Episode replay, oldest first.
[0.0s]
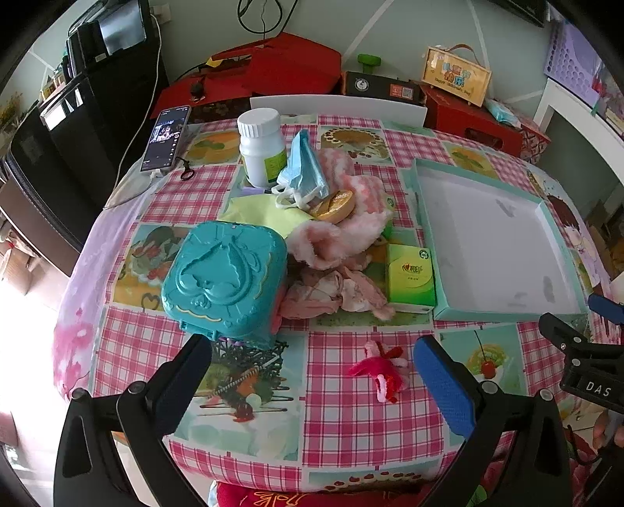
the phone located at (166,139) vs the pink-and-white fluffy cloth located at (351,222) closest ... pink-and-white fluffy cloth
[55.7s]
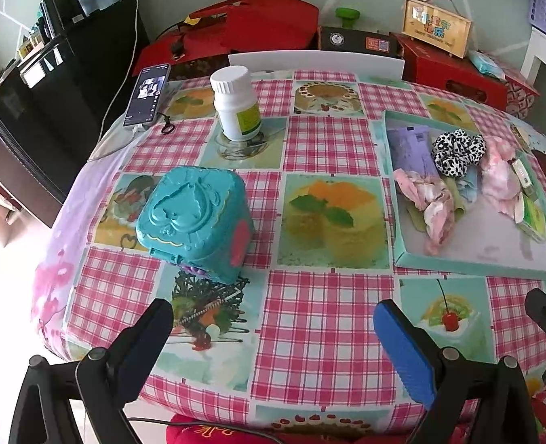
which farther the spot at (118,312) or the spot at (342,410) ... spot at (118,312)
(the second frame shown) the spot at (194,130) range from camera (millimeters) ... 372
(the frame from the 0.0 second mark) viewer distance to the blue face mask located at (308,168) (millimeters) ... 228
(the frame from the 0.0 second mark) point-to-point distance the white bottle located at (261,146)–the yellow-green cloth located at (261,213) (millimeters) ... 81
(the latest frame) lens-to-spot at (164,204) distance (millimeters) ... 182
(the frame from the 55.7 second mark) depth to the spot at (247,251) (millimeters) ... 250
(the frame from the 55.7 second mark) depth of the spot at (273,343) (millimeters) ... 195
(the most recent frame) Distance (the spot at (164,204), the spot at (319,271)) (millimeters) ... 151
